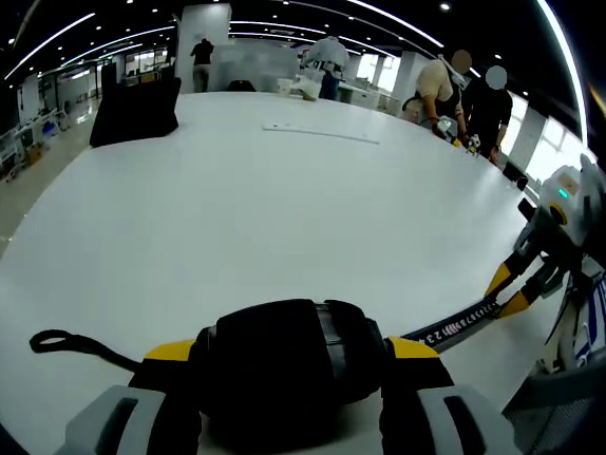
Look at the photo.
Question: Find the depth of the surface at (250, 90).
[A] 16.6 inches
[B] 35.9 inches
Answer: [B]

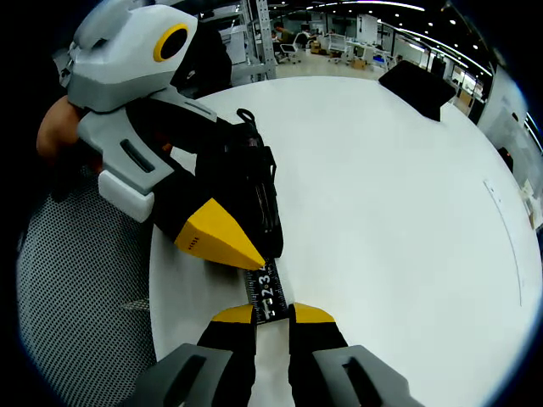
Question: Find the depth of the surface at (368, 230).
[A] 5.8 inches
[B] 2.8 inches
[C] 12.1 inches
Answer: [A]

